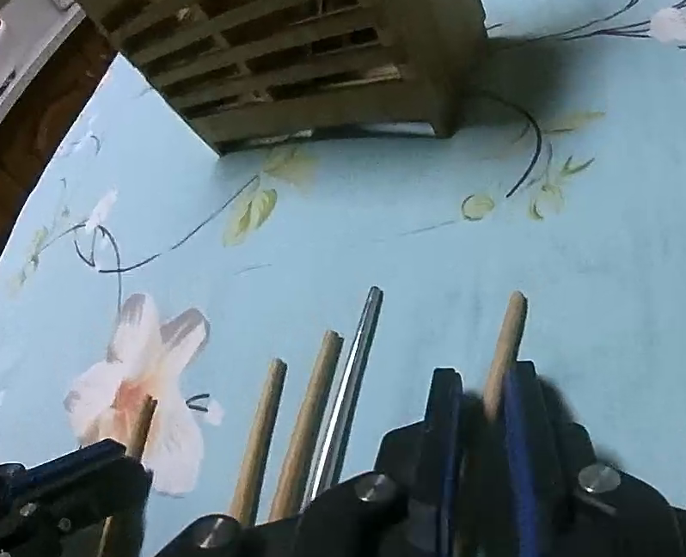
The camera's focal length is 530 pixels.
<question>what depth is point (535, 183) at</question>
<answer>15 cm.</answer>
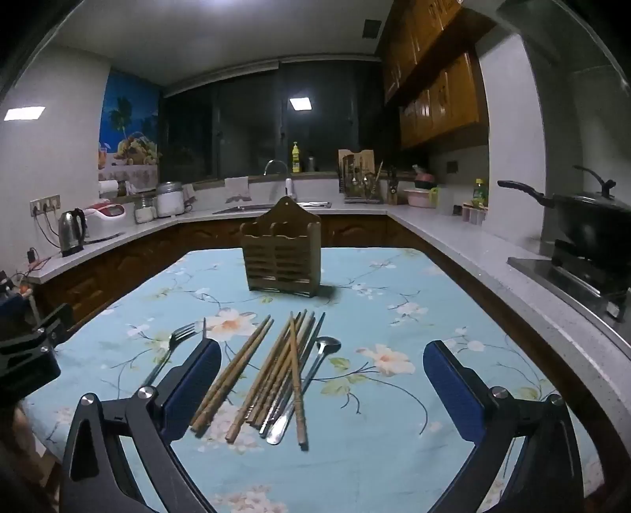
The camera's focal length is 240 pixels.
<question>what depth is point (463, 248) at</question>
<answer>58 cm.</answer>
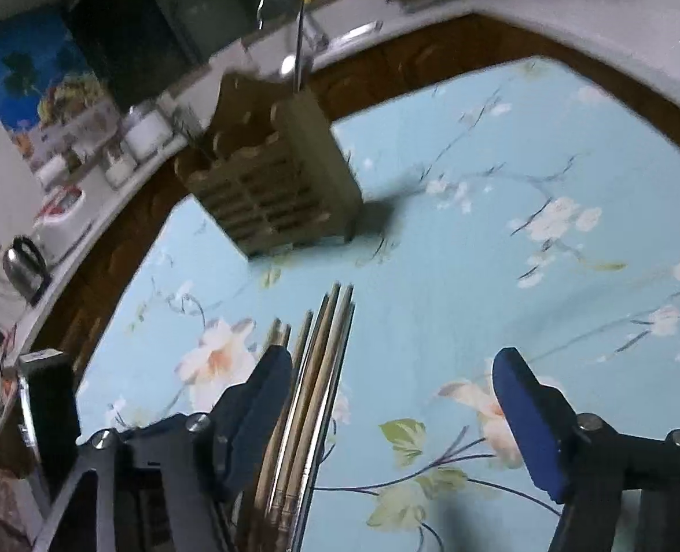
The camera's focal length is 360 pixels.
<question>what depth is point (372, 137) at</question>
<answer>47 cm.</answer>
